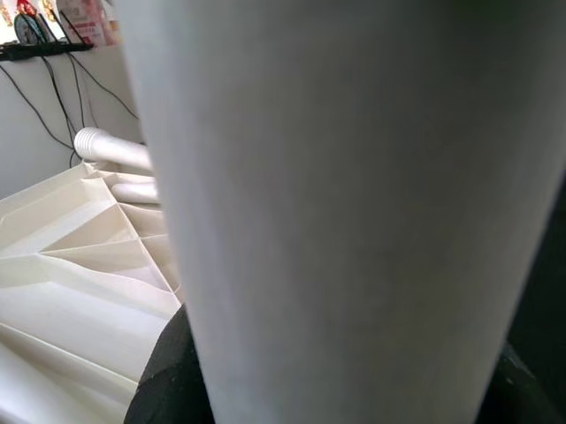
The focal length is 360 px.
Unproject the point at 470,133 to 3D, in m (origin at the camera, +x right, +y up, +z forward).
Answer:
(0.022, 0.009, 0.042)

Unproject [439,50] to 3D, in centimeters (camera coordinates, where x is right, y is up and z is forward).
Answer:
(1.7, 1.7, 3.9)

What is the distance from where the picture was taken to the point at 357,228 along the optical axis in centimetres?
4.6

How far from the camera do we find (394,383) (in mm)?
56

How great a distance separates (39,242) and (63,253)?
4.0cm

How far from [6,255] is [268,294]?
34.2 cm

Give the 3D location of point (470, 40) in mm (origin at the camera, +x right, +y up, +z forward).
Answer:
(20, 18, 39)

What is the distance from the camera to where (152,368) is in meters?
0.064

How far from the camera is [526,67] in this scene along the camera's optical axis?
4.1cm

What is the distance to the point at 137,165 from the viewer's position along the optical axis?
0.421 m

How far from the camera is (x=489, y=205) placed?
4.6cm

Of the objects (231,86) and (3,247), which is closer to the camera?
(231,86)

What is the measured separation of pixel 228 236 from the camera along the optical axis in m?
0.052

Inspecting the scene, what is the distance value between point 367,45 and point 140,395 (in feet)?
0.207

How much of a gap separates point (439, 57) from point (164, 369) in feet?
0.209

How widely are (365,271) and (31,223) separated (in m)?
0.390

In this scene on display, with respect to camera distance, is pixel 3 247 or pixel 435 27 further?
pixel 3 247

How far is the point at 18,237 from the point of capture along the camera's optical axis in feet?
1.071

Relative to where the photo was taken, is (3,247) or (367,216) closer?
(367,216)

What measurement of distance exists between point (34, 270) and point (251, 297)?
301 millimetres

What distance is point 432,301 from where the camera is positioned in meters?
0.050
